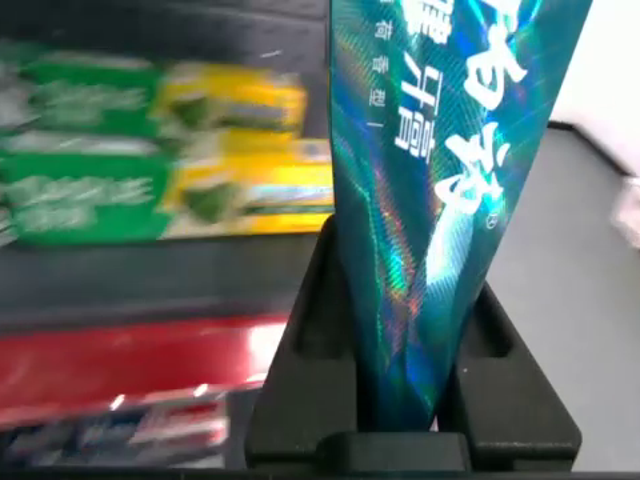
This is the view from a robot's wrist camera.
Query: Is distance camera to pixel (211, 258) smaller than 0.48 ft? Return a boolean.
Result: False
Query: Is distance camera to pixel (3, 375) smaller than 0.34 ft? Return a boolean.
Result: False
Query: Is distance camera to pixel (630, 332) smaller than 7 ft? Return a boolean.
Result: True
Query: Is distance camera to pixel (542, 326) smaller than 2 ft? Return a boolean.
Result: False
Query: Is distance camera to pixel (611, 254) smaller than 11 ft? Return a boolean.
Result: True
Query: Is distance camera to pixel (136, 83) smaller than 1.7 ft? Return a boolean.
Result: True
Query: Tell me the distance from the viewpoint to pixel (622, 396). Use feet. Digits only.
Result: 4.1
